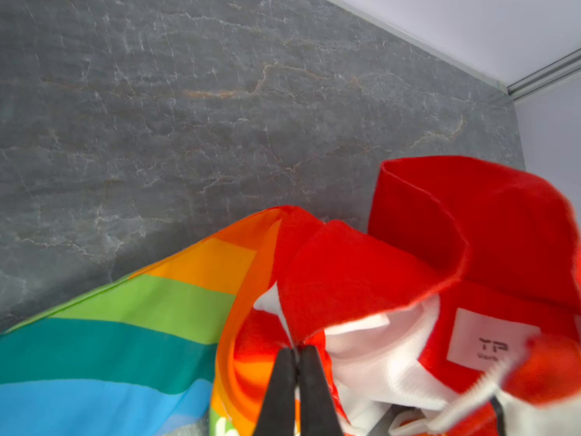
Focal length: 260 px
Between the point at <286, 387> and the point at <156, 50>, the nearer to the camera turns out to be the point at <286, 387>.
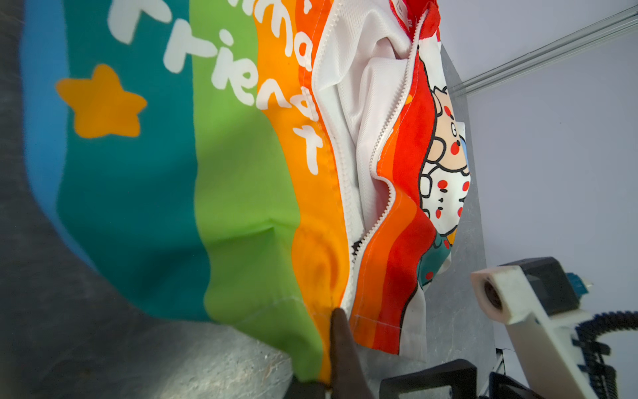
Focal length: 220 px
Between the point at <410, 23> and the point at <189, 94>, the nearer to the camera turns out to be the point at <189, 94>.
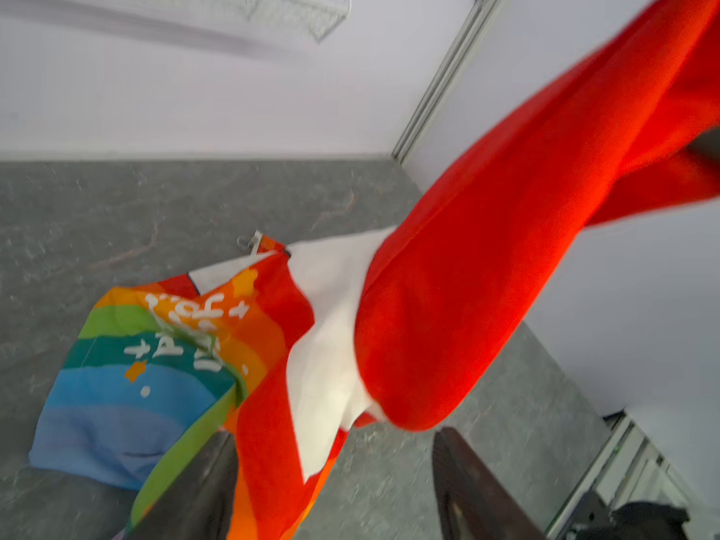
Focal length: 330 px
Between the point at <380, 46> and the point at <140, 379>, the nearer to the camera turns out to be the point at <140, 379>.
